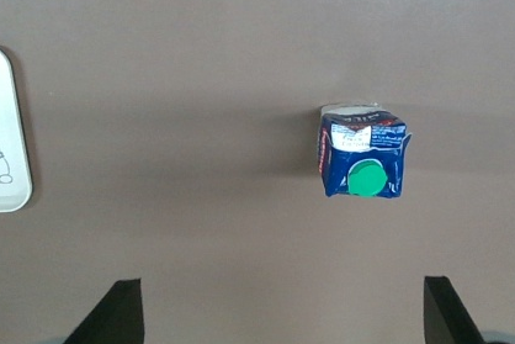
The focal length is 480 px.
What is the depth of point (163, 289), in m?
0.64
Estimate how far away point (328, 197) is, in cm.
61.0
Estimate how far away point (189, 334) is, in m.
0.65
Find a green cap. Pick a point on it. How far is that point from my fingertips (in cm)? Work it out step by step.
Where the fingertips would meet: pixel (283, 285), depth ≈ 16.4 cm
Green cap: pixel (367, 178), depth ≈ 41.4 cm
Forward = object depth − fingertip depth = 41.4 − 16.4 = 25.0 cm
Right of the fingertips ≈ 5.7 cm
Down from the fingertips ≈ -0.2 cm
Distance = √(forward² + right² + down²) = √(25.0² + 5.7² + (-0.2)²) = 25.6 cm
